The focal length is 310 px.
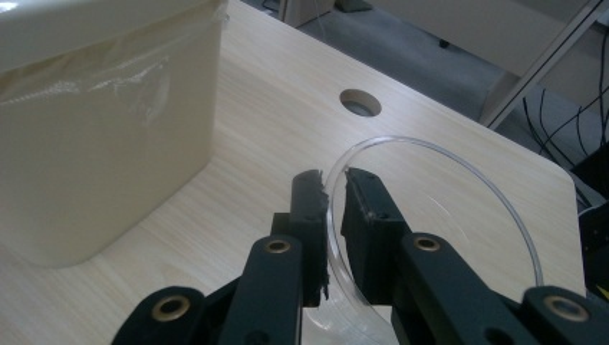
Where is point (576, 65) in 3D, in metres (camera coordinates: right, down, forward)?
(1.046, -0.410, 1.190)

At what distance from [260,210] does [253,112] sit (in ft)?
0.362

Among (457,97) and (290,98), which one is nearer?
(290,98)

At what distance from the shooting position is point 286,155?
275mm

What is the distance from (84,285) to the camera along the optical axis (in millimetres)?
177

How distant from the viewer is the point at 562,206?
31.8 cm

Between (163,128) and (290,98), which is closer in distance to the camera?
(163,128)

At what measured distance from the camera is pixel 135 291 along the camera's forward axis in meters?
0.182

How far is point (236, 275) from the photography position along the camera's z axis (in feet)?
0.657

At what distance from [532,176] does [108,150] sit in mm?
393

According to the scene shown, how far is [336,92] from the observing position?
354mm

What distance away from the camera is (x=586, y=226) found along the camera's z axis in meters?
1.144

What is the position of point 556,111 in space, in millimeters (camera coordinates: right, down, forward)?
(1463, -353, 1794)

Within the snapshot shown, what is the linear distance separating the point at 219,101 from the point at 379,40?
181.3cm

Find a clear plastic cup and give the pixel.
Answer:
(458, 209)

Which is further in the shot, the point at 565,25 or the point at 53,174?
the point at 565,25

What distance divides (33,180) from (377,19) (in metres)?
2.276

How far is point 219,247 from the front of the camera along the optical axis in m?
0.209
